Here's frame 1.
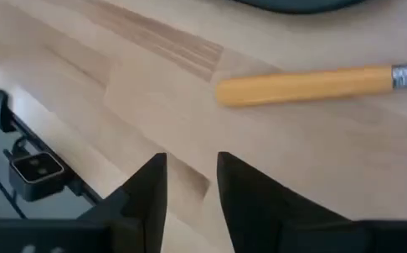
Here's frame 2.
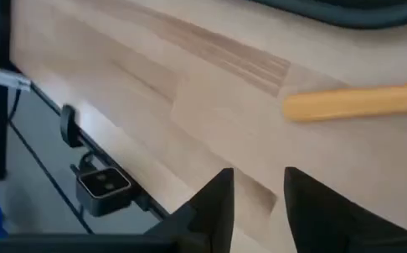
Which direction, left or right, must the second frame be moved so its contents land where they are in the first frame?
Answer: left
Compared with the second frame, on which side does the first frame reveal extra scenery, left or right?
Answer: right
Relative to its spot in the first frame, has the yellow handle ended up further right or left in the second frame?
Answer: right
